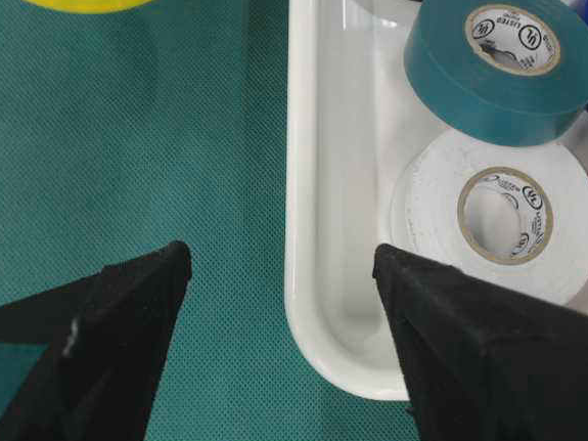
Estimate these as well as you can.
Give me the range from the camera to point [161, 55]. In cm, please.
26.3 cm.

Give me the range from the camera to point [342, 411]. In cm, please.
23.7 cm.

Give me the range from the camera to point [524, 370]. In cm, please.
8.2 cm.

